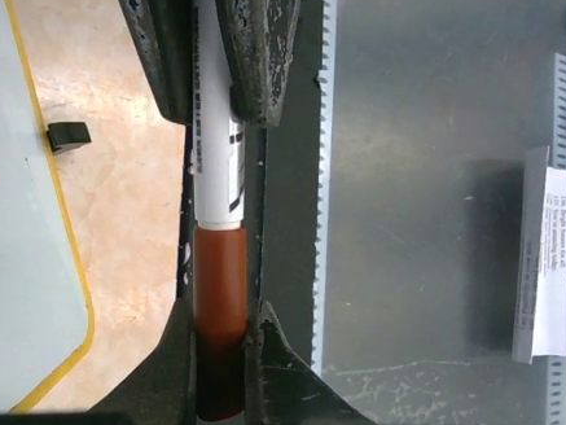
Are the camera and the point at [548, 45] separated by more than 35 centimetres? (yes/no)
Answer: Yes.
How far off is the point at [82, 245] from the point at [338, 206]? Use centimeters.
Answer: 21.8 centimetres.
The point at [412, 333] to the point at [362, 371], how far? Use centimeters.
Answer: 7.0 centimetres.
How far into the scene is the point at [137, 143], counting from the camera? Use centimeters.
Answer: 37.2 centimetres.
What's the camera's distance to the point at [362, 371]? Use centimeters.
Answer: 47.9 centimetres.
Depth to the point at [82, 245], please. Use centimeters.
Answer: 34.5 centimetres.
